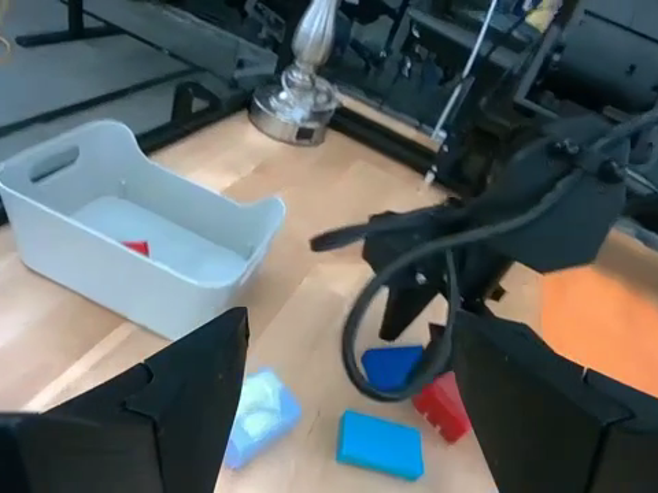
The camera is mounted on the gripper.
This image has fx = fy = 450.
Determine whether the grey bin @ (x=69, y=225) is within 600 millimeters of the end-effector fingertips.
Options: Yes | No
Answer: Yes
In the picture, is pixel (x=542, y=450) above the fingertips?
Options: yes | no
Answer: no
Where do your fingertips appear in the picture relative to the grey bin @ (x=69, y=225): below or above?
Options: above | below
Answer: below
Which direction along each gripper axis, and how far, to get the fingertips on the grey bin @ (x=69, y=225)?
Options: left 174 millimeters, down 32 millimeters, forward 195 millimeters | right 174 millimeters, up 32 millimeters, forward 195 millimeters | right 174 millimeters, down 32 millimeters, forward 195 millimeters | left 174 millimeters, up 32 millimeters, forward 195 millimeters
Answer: left 174 millimeters, down 32 millimeters, forward 195 millimeters
